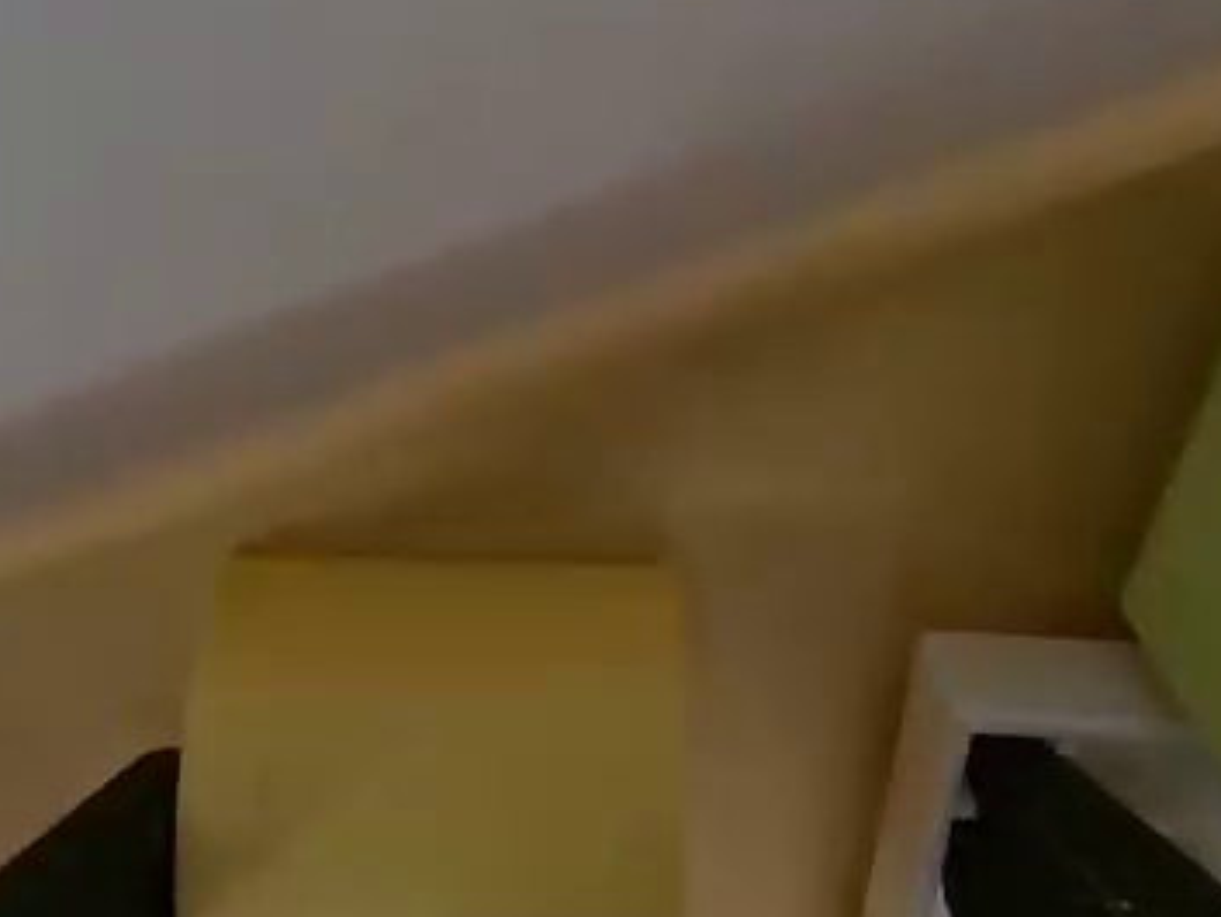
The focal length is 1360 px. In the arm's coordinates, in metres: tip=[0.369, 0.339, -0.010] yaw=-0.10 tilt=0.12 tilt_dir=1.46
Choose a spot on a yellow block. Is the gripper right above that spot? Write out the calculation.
Yellow block: pixel (437, 780)
Going straight down, the gripper lands at: (583, 814)
Offset right in the picture ≈ -0.009 m
Offset up in the picture ≈ 0.016 m
Picture right, in the arm's axes = (cos(yaw), sin(yaw)) = (cos(-0.10), sin(-0.10)) = (0.995, -0.100)
Picture up, in the arm's axes = (-sin(yaw), cos(yaw)) = (0.100, 0.995)
Move = offset right × picture right + offset up × picture up = -0.009 × (0.995, -0.100) + 0.016 × (0.100, 0.995) = (-0.007, 0.017) m
Target = tip + move = (0.369, 0.339) + (-0.007, 0.017) = (0.362, 0.356) m
Length of the move = √((-0.007)² + 0.017²) = 0.018 m
Lined up (within 0.02 m)? 0.018 < 0.02, so yes
